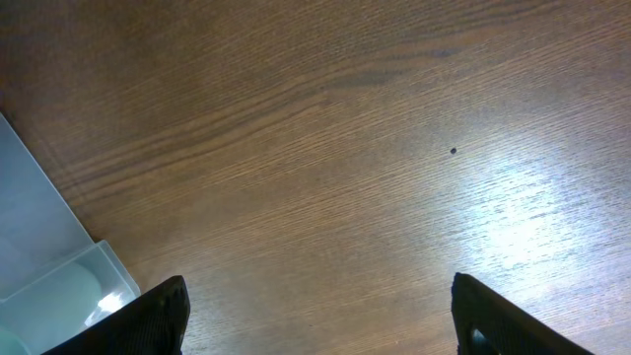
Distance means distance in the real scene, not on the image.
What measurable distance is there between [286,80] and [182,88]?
3.22 inches

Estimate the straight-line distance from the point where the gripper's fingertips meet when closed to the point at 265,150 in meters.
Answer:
0.180

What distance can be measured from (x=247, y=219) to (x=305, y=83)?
12.6cm

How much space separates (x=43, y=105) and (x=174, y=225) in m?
0.143

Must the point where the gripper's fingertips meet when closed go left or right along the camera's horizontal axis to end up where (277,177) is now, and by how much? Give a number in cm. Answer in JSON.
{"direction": "left", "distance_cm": 2.9}

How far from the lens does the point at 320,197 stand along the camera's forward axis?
0.271 m

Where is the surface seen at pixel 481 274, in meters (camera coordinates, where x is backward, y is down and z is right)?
(-0.286, 0.088, 0.152)

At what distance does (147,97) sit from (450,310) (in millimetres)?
325

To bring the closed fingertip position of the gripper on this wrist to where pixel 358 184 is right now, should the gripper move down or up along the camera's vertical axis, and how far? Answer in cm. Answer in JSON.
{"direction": "up", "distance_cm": 2.8}

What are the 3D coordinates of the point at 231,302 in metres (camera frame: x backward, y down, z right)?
(-0.309, 0.122, -0.079)

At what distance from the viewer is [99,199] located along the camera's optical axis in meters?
0.283

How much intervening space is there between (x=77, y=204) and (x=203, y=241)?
0.386 feet

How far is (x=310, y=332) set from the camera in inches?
12.42

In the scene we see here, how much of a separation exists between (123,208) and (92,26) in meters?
0.149

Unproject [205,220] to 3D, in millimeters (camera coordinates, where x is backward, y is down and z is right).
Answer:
(-284, 39, -95)

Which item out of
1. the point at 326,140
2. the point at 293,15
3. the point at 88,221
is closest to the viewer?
the point at 293,15

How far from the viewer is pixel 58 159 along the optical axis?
0.896 feet

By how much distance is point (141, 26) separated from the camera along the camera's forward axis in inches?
9.34

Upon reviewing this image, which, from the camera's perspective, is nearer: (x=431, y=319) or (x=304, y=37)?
(x=304, y=37)

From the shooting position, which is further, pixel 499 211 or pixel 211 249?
pixel 211 249

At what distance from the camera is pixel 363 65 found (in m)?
0.238

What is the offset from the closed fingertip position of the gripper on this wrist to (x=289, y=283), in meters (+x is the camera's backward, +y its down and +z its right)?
(-0.204, 0.065, -0.022)

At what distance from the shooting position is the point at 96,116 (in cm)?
26.0

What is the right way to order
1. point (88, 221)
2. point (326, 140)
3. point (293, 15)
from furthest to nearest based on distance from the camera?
point (88, 221) → point (326, 140) → point (293, 15)

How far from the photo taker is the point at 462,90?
0.786 ft

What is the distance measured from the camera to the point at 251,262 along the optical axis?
29.4cm

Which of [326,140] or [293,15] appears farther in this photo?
[326,140]
